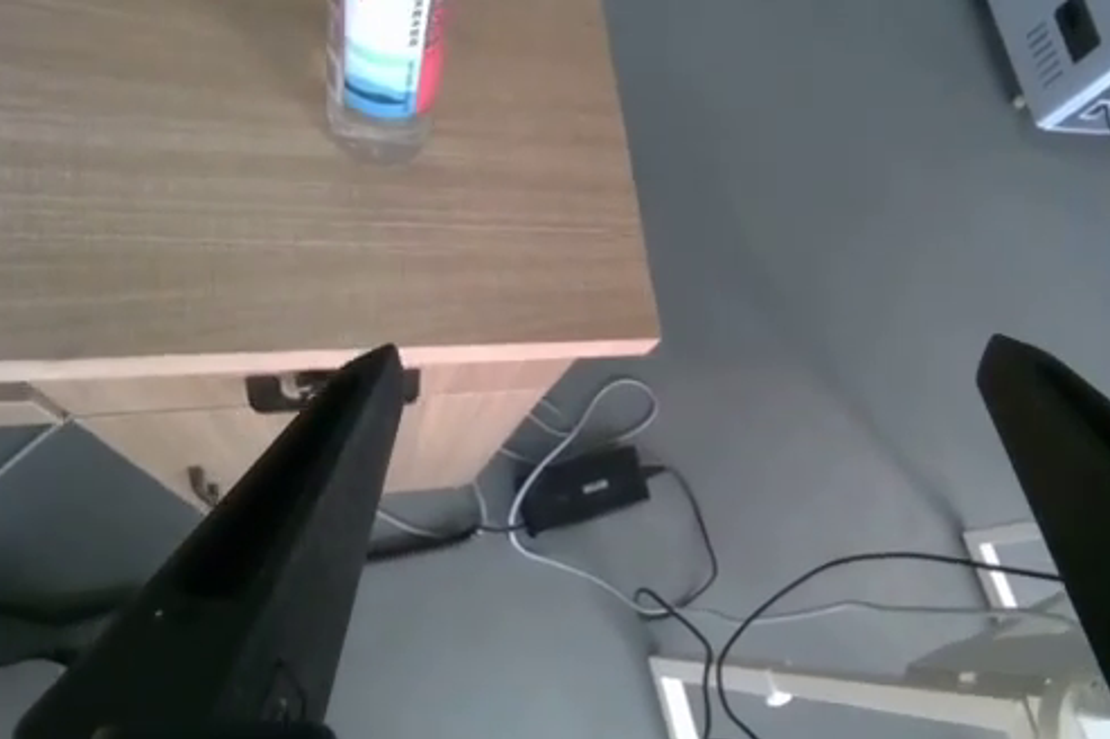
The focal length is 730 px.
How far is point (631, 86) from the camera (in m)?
1.50
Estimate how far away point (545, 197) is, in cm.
46.6
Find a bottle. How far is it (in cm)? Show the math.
Position in the image: (379, 79)
Edges: (329, 82), (437, 82)
Size in pixels = 437 - 329 = 108 px
Physical size ~ 5.5 cm
Depth = focal length * physical size / size in pixels = 730 * 5.5 / 108 = 37.2 cm
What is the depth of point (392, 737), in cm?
100.6
